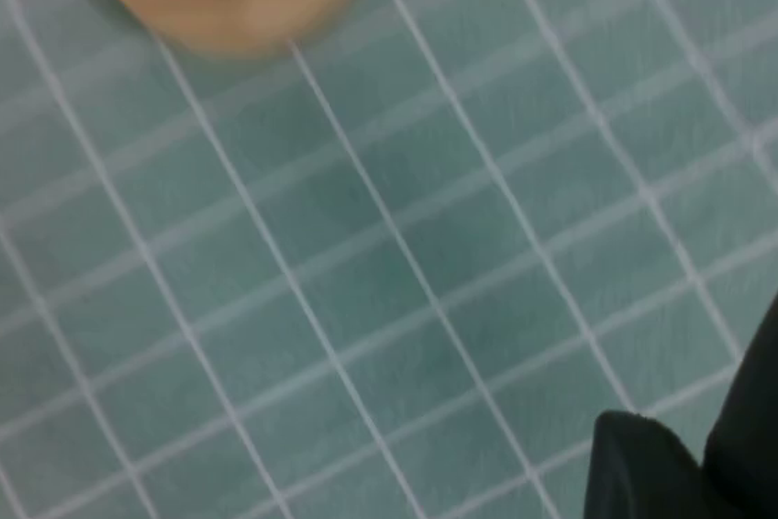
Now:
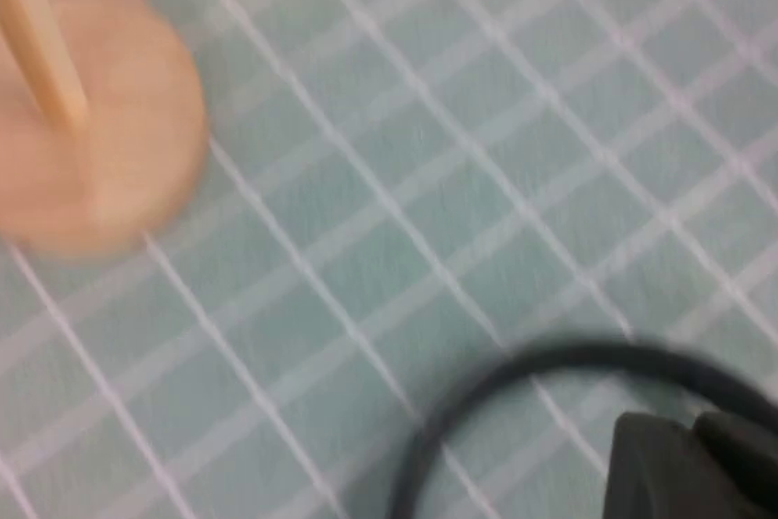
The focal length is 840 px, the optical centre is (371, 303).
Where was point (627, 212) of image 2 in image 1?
out of view
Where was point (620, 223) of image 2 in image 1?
out of view
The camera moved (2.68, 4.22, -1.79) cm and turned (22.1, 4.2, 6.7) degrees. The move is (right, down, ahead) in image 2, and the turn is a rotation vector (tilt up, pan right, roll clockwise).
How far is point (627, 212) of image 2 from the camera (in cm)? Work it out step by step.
Same point in image 1: out of view, so can't triangulate
Estimated depth ~ 32.9 cm
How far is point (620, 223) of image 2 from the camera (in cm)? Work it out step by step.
Same point in image 1: out of view, so can't triangulate
Estimated depth ~ 32.7 cm
